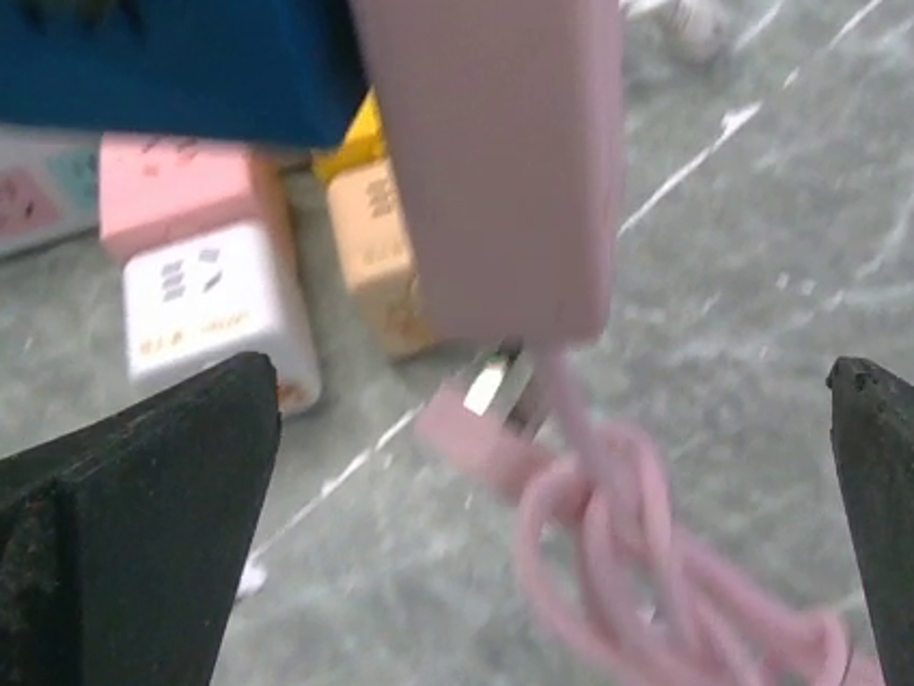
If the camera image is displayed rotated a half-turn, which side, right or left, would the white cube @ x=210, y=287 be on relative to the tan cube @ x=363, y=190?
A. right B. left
A.
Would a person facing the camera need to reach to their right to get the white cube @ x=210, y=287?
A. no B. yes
B.
